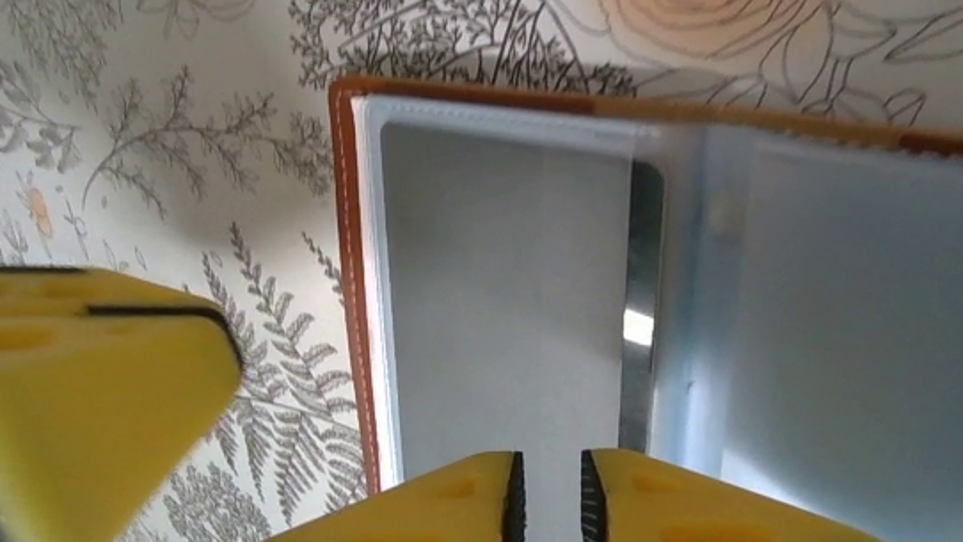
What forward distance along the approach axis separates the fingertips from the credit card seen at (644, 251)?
around 2.0 cm
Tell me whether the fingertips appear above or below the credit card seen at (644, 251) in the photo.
below
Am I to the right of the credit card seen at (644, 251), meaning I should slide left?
no
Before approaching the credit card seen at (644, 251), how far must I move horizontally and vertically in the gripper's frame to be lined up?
right: 1.3 cm / up: 2.4 cm
